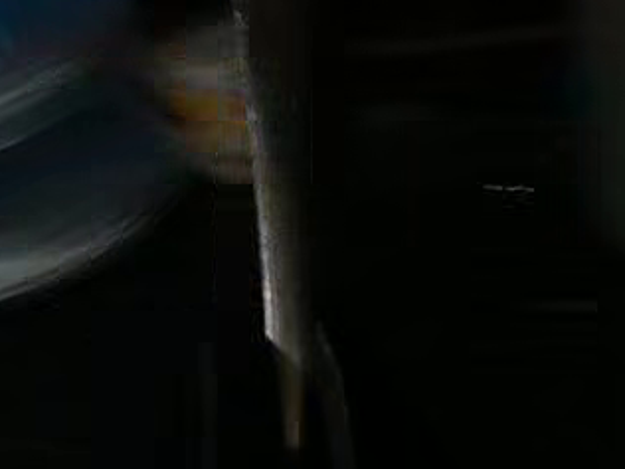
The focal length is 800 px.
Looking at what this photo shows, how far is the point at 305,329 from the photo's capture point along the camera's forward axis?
0.308 ft

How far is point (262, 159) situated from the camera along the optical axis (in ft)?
0.328

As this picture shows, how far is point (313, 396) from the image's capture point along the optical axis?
0.085 m

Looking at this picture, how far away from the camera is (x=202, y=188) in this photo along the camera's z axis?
1.459ft

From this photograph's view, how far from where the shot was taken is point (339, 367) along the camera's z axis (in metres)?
0.088

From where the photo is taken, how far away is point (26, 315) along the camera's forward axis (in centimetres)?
37.8

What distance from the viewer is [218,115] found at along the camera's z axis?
452 millimetres
